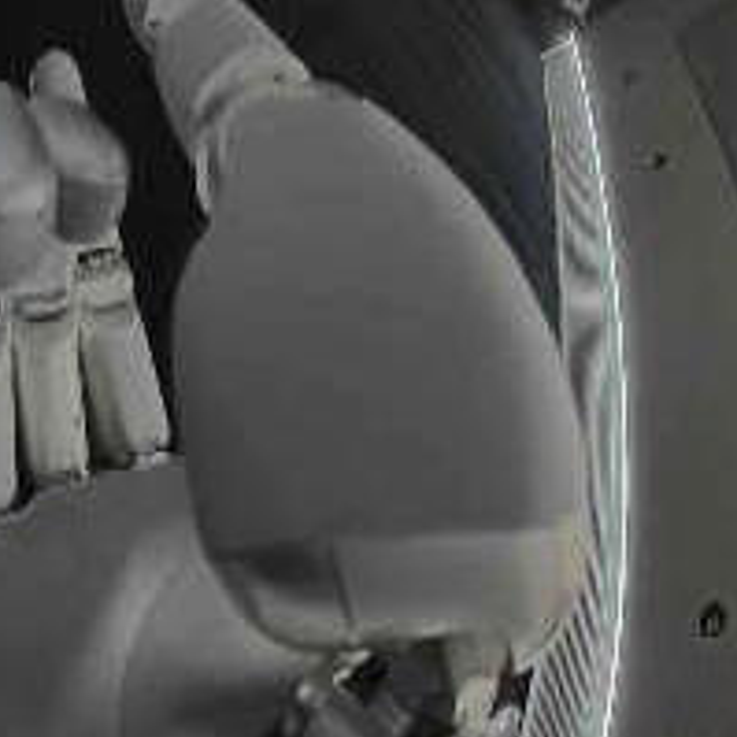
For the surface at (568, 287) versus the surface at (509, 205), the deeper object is the surface at (568, 287).
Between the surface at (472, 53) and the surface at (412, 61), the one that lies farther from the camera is the surface at (472, 53).
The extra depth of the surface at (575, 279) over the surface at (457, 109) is 0.7 m.
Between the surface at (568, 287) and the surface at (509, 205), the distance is 0.6 m.
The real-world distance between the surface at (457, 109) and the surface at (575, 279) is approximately 1.0 m.
